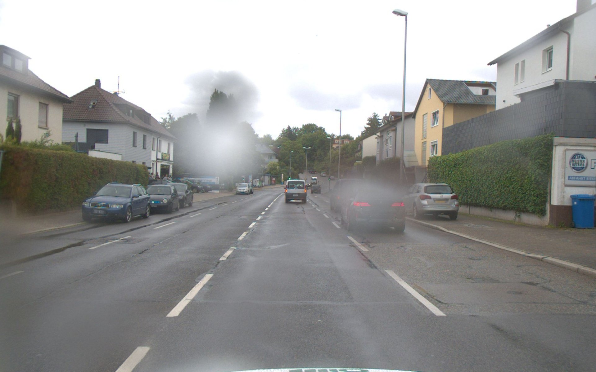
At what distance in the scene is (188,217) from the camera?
23.2 m

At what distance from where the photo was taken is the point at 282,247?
485 inches

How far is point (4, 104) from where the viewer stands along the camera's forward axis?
27.7m

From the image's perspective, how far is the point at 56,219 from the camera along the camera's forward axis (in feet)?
64.4

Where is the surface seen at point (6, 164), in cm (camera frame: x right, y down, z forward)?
(-1077, -65, 1822)

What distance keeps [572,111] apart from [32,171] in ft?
64.3

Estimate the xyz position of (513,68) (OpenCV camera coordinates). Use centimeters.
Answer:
(1330, -687, 3158)

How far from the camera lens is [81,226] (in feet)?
58.8

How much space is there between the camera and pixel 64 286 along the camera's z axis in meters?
7.56

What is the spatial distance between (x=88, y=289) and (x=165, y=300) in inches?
54.3

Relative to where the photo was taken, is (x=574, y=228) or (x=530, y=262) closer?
(x=530, y=262)

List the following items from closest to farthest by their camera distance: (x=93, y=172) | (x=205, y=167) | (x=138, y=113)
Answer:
(x=93, y=172) → (x=138, y=113) → (x=205, y=167)

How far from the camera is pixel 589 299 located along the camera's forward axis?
692 centimetres

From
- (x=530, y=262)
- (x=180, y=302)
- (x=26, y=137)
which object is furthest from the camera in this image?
(x=26, y=137)

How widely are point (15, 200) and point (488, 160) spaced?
751 inches

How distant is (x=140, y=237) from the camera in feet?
47.0

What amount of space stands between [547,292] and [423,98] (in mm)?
48412

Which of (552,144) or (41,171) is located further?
(41,171)

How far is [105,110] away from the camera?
4897 centimetres

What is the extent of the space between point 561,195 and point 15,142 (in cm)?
2190

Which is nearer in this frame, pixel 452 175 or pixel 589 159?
pixel 589 159

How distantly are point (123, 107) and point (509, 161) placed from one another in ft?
136

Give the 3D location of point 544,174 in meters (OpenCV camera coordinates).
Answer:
(8.48, -0.27, 17.59)
